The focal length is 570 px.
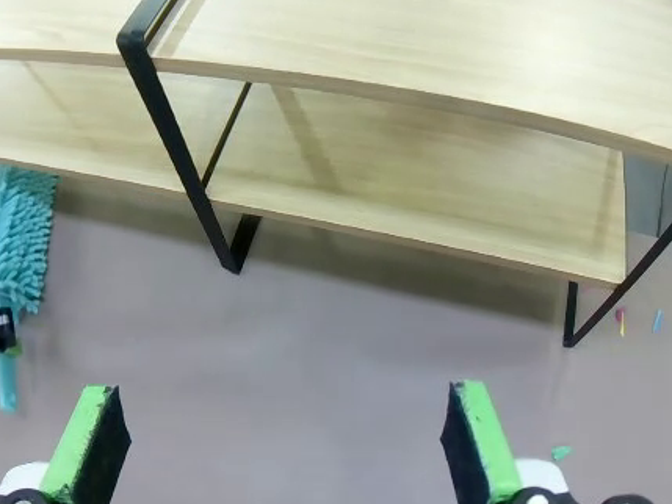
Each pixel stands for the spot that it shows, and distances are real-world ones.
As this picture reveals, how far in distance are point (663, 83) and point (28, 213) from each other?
0.719 metres

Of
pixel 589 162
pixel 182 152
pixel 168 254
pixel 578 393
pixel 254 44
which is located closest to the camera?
pixel 254 44

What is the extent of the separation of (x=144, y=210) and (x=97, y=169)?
0.550ft

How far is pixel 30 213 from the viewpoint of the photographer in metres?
0.670

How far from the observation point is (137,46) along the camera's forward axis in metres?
0.346

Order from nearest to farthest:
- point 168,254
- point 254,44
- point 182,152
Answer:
point 254,44 < point 182,152 < point 168,254

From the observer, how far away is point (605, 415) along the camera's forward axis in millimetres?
562

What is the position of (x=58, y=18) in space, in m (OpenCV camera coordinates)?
(-0.222, -0.192, 0.394)

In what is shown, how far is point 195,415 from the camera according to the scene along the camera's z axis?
586 mm

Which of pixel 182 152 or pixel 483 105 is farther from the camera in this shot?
pixel 182 152

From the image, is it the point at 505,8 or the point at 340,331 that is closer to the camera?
the point at 505,8

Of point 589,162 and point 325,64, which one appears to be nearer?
point 325,64

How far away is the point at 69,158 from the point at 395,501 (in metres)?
0.496

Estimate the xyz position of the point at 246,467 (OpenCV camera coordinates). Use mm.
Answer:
(-90, 226, 560)

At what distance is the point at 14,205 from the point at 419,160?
1.693 feet

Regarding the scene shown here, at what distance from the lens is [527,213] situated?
496mm

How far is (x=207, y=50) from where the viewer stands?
0.358m

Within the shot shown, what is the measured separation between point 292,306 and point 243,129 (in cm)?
20.8

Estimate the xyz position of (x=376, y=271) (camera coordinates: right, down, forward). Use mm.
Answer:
(47, 23, 654)

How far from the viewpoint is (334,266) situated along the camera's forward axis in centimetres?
65.9

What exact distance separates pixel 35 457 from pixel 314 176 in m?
0.453

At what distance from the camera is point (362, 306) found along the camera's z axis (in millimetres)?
635

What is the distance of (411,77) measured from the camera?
1.117ft
